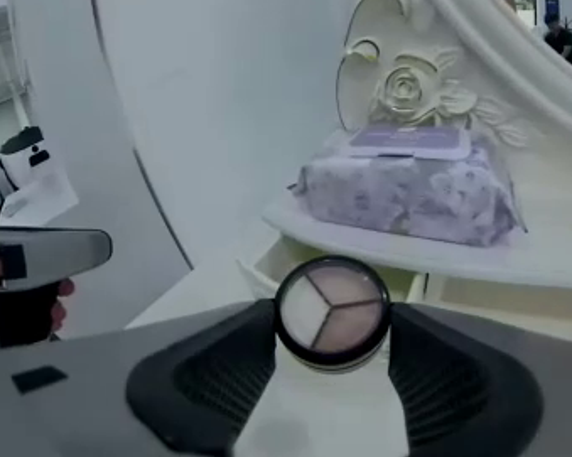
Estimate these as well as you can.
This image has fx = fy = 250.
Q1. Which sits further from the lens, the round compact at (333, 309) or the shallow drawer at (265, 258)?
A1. shallow drawer

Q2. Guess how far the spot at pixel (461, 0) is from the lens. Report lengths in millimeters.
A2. 119

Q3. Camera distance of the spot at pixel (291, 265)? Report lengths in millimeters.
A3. 269

